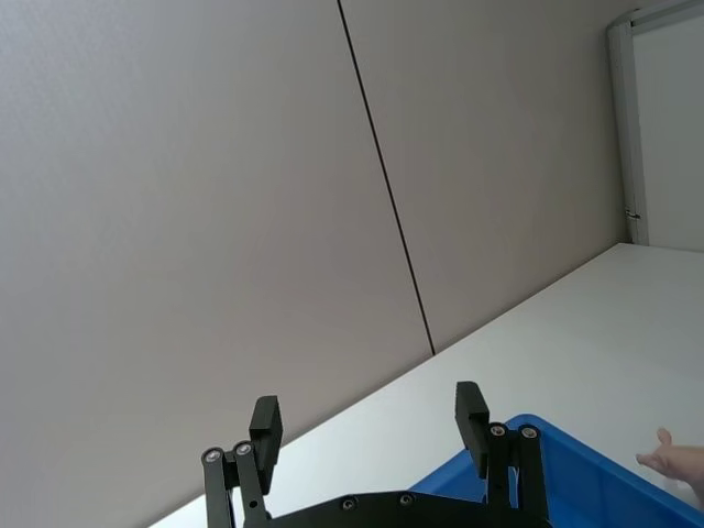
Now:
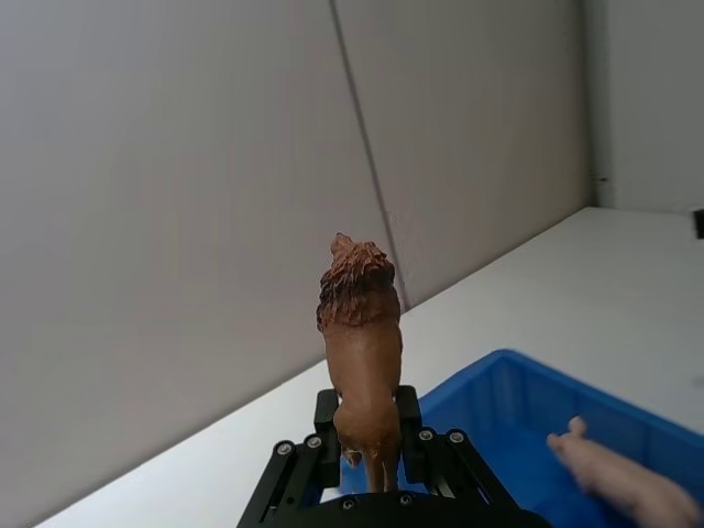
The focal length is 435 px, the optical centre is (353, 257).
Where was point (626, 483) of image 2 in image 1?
out of view
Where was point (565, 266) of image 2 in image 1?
[596, 311]
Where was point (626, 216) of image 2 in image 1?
[661, 254]
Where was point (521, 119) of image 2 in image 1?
[548, 160]
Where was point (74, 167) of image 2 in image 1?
[115, 236]
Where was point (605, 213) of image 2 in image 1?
[640, 251]
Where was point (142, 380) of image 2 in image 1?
[176, 431]
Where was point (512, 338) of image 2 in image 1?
[539, 391]
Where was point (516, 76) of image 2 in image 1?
[541, 119]
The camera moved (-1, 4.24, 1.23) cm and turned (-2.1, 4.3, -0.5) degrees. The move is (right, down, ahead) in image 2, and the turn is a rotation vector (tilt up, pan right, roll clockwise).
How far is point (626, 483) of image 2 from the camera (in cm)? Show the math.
Same point in image 1: out of view, so can't triangulate
Estimated depth ≈ 25.8 cm
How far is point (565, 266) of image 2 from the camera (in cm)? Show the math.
Same point in image 1: (596, 311)
Lens distortion: small
Without the rotation = (596, 311) rotated by (2.1, -4.3, 0.5) degrees = (554, 295)
Shift in y = 295 - 266 = 29 px
Pixels from centre = 295 - 257 = 38 px
Depth = (focal length · move down - pixels from centre · move ahead) / shift = (435 · 4.24 - 38 · 1.23) / 29 = (1844.4 - 46.74) / 29 = 1797.66 / 29 = 62.0 cm
